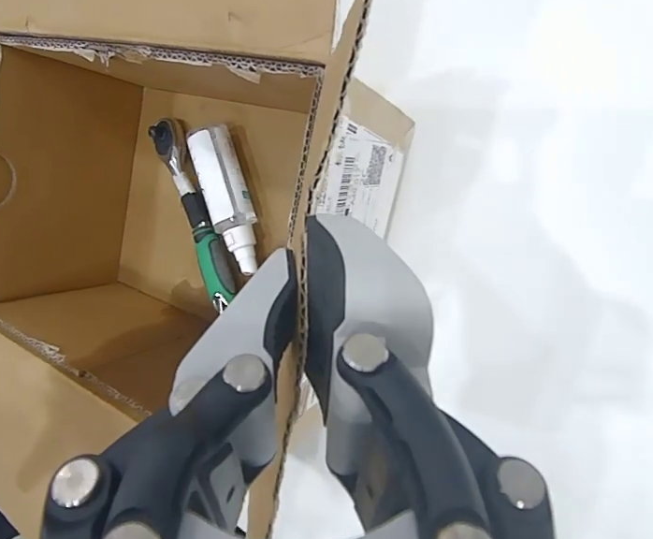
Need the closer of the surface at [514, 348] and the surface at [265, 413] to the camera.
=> surface at [265, 413]
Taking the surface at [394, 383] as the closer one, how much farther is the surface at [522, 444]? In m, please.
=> 0.275
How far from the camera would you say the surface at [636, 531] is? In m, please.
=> 0.329
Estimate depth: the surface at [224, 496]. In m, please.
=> 0.084
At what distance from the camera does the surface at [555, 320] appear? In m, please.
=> 0.331
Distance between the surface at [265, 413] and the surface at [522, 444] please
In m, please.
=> 0.330
